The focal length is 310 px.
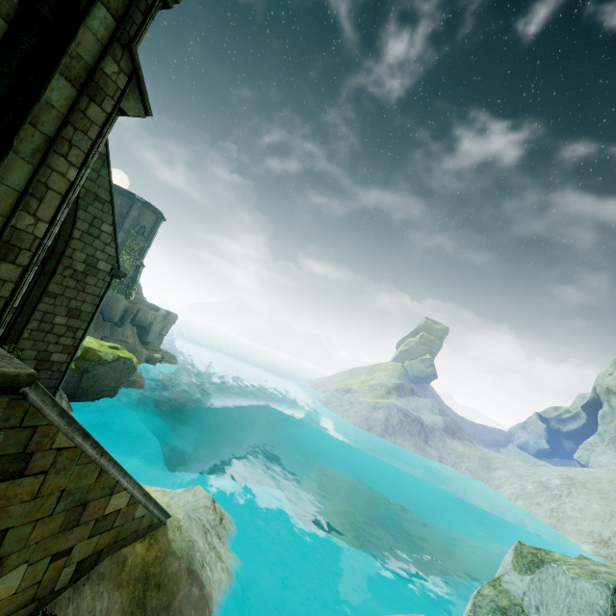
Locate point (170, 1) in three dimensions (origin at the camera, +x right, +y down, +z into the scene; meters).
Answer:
(-2.76, -6.17, 6.20)

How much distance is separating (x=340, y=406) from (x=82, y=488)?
44.1m

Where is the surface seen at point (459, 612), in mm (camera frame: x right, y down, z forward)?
(6018, 12093, 12227)

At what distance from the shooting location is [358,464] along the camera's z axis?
34625 millimetres

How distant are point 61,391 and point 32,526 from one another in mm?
12041

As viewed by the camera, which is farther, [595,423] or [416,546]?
[595,423]

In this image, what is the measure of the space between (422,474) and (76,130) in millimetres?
39980

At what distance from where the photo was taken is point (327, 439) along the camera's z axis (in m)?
38.1

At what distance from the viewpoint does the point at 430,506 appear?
30.1 meters

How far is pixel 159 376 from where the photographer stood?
5844 cm

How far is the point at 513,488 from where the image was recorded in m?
34.2

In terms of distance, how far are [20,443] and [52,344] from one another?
7.20m

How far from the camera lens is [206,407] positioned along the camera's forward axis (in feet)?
146

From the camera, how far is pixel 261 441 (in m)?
38.2

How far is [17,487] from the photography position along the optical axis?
165 inches

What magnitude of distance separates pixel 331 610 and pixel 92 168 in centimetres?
1510

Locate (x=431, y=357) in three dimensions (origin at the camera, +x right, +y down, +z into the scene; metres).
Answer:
(28.36, 11.37, 70.62)

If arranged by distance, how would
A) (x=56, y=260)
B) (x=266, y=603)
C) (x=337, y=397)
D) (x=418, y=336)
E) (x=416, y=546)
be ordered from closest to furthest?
(x=266, y=603) → (x=56, y=260) → (x=416, y=546) → (x=337, y=397) → (x=418, y=336)

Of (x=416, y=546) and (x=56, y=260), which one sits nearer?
(x=56, y=260)

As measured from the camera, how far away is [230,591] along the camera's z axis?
821 centimetres

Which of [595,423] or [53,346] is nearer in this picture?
[53,346]

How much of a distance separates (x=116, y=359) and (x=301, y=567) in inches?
498

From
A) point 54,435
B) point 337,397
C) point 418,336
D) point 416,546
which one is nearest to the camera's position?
point 54,435
